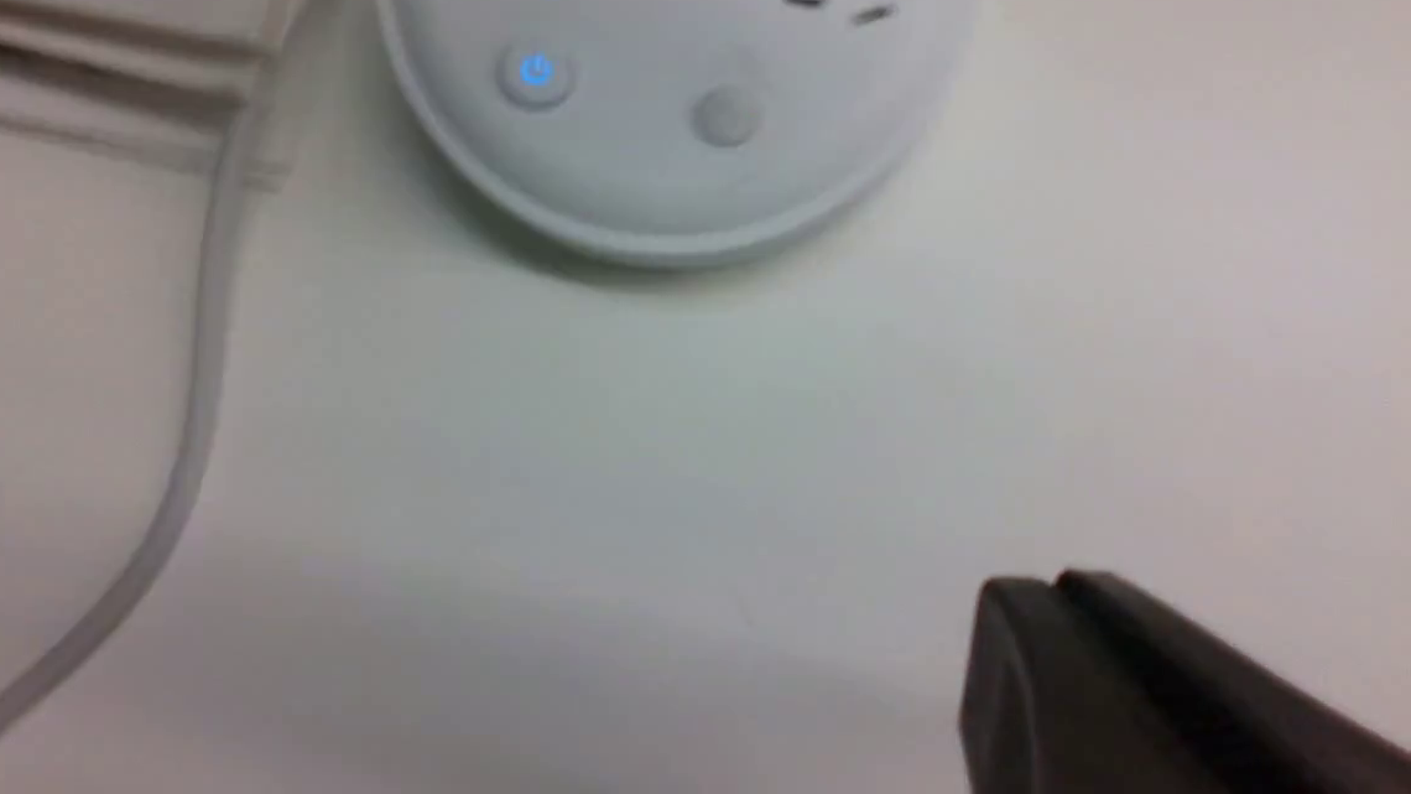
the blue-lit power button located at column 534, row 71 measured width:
1.6 cm.
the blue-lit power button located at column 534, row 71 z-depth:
24.4 cm.
